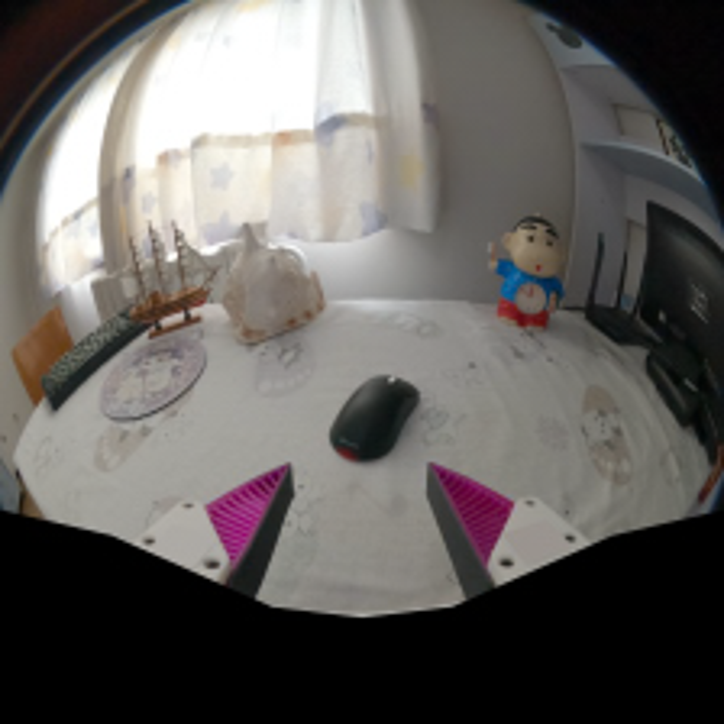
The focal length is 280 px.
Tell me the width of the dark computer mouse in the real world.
6.0 centimetres

